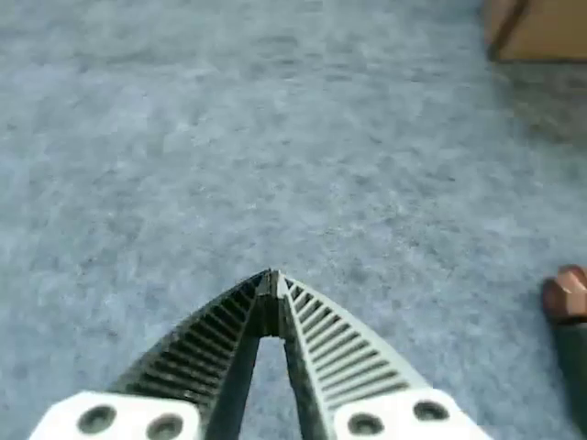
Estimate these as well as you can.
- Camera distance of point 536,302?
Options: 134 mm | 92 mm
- 134 mm
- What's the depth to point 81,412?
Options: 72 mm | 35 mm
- 72 mm
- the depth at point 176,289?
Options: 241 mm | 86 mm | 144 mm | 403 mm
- 144 mm
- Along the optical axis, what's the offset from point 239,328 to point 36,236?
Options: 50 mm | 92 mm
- 50 mm
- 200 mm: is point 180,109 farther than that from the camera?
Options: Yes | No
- No
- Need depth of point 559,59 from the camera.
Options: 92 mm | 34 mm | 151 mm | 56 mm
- 151 mm
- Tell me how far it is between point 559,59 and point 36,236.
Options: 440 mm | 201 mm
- 201 mm
